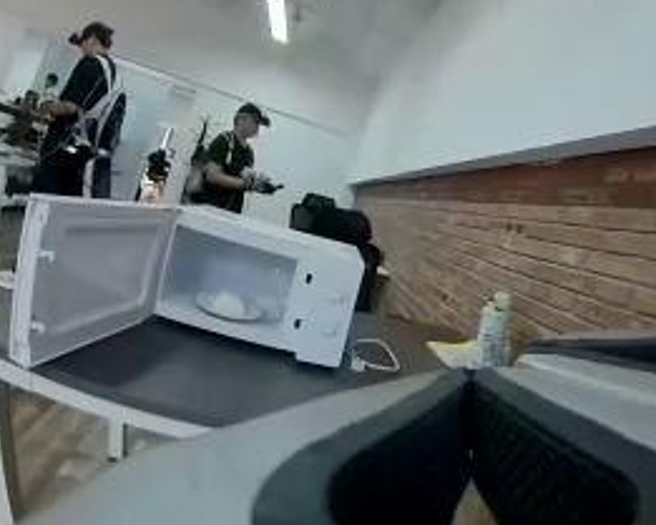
the surface at (408, 192) distance from lens: 261.6 cm
closer one (the surface at (174, 172), the surface at (529, 177)): the surface at (529, 177)
farther item, the surface at (338, 325) vs the surface at (247, 270): the surface at (247, 270)
deeper object, the surface at (307, 393) vs the surface at (317, 227): the surface at (317, 227)
distance from the surface at (408, 192) to the surface at (317, 227): 81.9 cm
true distance the surface at (338, 325) to the surface at (174, 172): 504.8 cm
